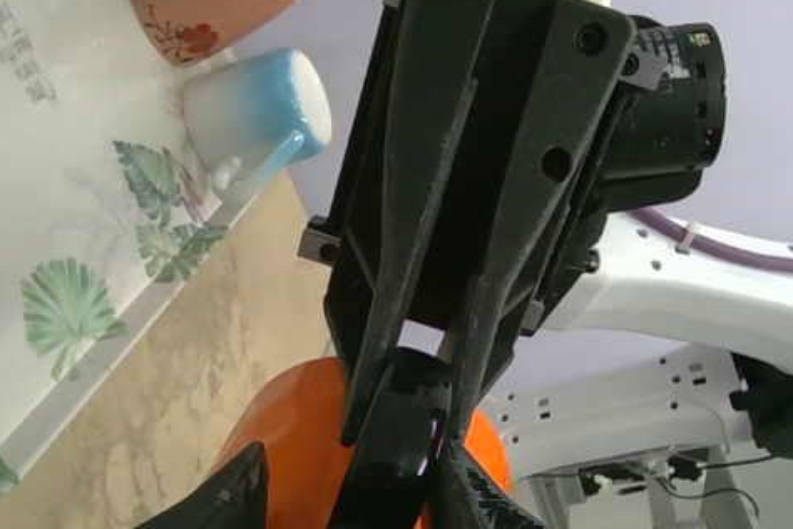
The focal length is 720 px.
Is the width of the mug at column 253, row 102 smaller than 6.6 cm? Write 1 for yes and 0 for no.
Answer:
0
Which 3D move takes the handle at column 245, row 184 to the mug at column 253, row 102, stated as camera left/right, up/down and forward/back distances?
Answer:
0.7 cm right, 5.9 cm up, 0.5 cm back
